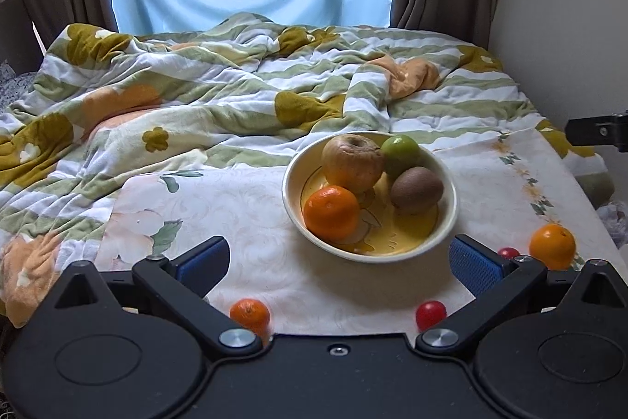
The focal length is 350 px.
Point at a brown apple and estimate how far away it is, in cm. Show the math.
Position in the image: (353, 161)
Edge pixels: (322, 149), (381, 174)
Apparent size = sqrt((381 - 322)**2 + (174 - 149)**2) = 64 px
Actual size ~ 7.0 cm
Depth = focal length * actual size / apparent size = 350 * 7.0 / 64 = 38.3 cm
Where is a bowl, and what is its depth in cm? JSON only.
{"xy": [450, 208], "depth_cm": 36.4}
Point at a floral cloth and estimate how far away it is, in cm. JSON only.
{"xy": [247, 221], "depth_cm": 37.2}
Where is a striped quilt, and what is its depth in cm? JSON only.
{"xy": [229, 97], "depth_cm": 84.0}
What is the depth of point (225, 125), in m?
0.770
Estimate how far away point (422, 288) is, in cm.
31.8
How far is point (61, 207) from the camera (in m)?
0.578
